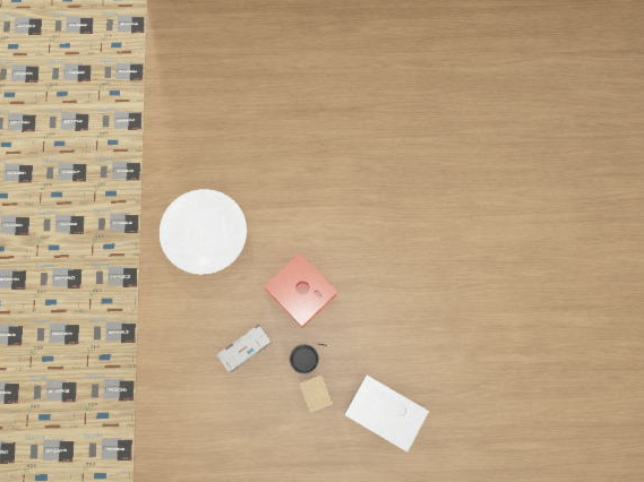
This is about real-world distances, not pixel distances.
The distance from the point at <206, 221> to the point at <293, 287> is 20.1cm.
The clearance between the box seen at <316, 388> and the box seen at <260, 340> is 7.9cm.
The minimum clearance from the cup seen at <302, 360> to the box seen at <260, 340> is 3.6cm.
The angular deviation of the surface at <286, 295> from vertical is 90 degrees.
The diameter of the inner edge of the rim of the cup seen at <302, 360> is 4.4cm.
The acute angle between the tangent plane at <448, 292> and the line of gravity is 90 degrees.
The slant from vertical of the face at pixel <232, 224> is 64 degrees.
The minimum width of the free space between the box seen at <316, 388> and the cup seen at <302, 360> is 1.1cm.
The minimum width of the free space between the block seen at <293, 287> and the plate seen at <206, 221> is 7.1cm.
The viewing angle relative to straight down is 12 degrees.
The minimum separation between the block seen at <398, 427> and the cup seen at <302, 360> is 7.6cm.
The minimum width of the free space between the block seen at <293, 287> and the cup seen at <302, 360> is 2.9cm.
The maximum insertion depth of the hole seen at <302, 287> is 2.8cm.
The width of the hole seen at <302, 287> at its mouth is 2.3cm.
